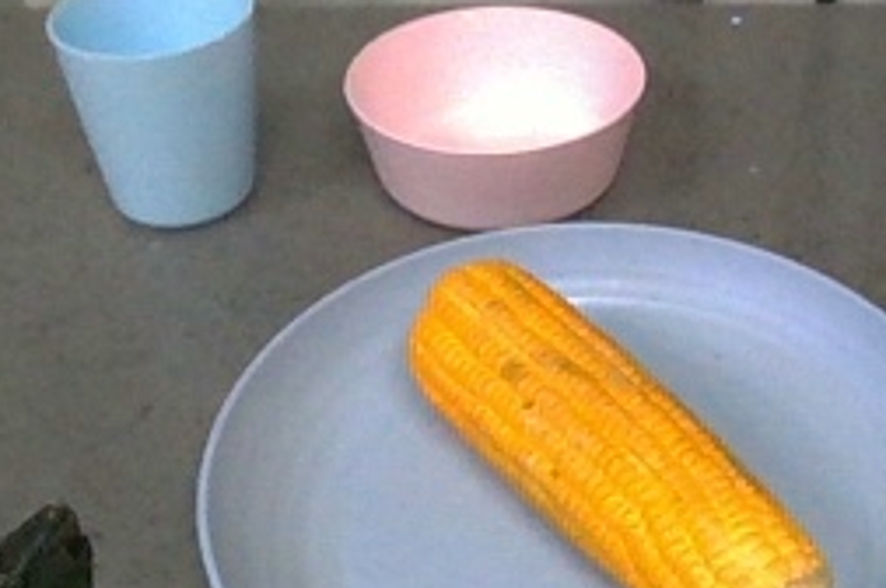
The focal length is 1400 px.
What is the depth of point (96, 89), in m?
0.50
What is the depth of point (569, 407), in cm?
38.4
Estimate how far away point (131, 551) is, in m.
0.41
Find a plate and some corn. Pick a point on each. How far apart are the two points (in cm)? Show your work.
Plate: at (386, 579), depth ≈ 38.8 cm
Corn: at (551, 400), depth ≈ 38.6 cm
Gap in the image plane ≈ 6.8 cm
Depth gap = 38.8 - 38.6 = 0.2 cm
Straight-line distance = √(gap in the image plane² + depth gap²) = √(6.8² + 0.2²) = 6.8 cm
